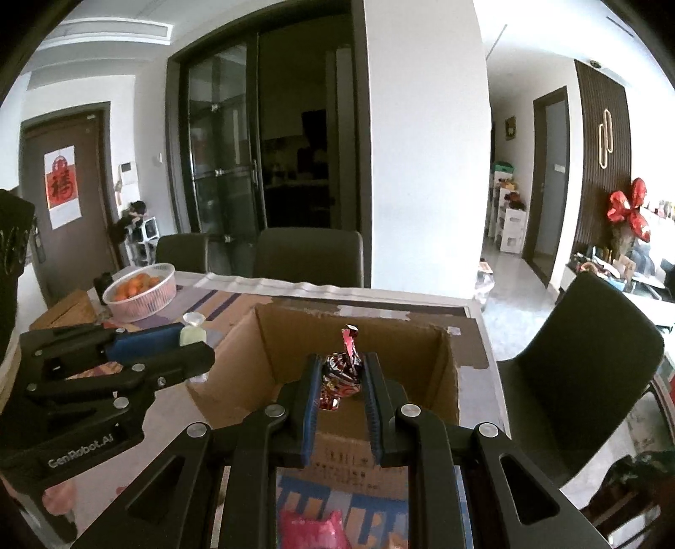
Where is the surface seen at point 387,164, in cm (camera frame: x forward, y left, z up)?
(116.9, -22.7, 62.7)

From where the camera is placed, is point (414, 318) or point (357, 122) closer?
point (414, 318)

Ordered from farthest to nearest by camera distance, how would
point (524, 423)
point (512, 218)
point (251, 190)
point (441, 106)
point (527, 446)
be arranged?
point (512, 218), point (251, 190), point (441, 106), point (524, 423), point (527, 446)

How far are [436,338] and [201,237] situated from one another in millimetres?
880

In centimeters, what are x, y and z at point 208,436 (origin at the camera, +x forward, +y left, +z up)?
(6.2, 4.0, -4.3)

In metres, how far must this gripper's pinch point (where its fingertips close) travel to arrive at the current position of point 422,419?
0.063

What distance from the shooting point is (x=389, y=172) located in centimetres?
118.6

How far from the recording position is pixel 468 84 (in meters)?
0.846

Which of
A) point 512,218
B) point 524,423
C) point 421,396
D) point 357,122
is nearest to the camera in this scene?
point 421,396

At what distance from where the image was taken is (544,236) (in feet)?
7.945

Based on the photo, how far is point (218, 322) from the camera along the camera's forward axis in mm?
544

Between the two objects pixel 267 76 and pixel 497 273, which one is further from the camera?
pixel 497 273

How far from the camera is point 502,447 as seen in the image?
54mm

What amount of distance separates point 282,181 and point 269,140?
0.982ft

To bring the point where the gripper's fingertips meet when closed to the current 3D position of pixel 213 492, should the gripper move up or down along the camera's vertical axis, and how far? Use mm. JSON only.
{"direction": "down", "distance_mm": 21}

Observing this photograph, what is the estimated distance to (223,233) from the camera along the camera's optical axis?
1.825 m

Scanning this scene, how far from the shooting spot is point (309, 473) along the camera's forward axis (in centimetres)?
21.4

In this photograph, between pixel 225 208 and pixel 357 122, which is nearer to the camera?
pixel 357 122

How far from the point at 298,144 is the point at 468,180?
3.376ft

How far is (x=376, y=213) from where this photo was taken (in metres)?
1.303

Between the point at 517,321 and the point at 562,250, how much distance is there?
0.952 metres

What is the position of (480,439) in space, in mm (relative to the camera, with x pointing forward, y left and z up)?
(60, -41, -44)

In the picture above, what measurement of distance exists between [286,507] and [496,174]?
4.168 metres

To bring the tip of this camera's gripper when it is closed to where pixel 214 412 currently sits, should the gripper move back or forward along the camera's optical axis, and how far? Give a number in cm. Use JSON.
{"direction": "forward", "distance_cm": 6.7}

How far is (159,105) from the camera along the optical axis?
4.189ft

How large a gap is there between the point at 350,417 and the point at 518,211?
3436 millimetres

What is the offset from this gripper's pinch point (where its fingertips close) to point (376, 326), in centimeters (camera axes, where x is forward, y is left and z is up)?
(14.9, -3.6, -0.2)
